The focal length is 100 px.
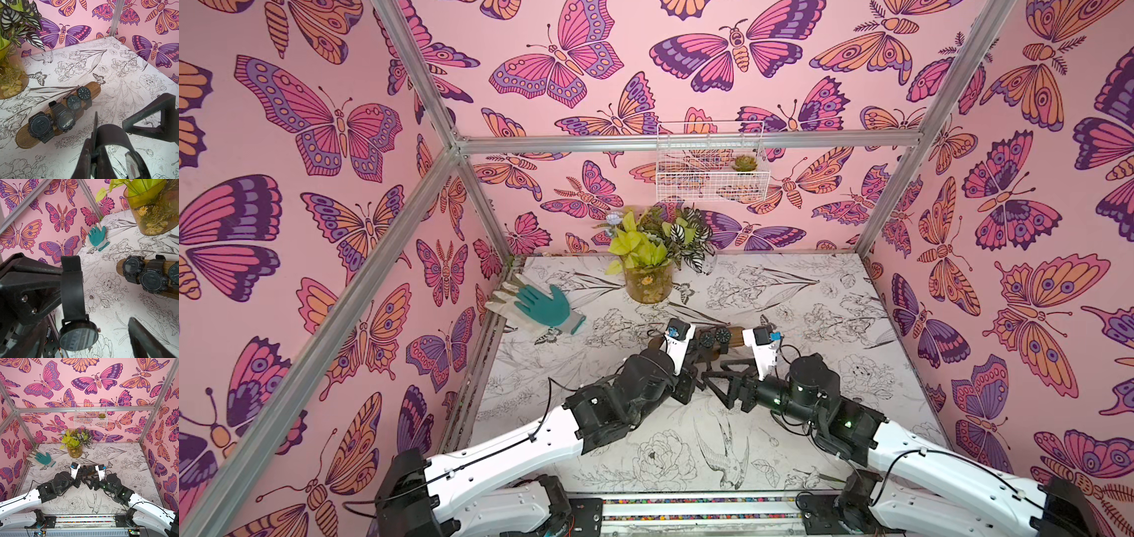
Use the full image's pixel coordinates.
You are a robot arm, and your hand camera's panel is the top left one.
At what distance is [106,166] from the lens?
2.44 inches

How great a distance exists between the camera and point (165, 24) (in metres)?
0.488

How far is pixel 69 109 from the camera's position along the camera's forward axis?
0.261m

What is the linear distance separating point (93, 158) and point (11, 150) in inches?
12.57

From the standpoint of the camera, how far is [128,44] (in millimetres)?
711

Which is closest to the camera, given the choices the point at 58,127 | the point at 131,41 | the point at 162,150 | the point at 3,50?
the point at 58,127

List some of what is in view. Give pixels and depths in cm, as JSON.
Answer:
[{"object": "wooden stand", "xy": [28, 140], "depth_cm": 22.9}]

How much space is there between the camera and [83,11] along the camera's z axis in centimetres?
56.4

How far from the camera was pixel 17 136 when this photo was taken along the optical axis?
229 mm

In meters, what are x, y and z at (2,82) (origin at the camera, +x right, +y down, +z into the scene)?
(-0.268, -0.019, 0.325)

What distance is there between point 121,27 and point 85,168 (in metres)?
0.826

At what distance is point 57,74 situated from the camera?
0.466 meters

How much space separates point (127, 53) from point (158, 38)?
0.590ft

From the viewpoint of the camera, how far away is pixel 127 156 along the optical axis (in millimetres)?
95

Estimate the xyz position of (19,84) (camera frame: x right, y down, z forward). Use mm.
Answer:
(-255, -16, 381)

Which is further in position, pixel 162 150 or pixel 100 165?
pixel 162 150

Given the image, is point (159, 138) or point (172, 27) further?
point (172, 27)

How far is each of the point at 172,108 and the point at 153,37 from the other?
1.902 feet
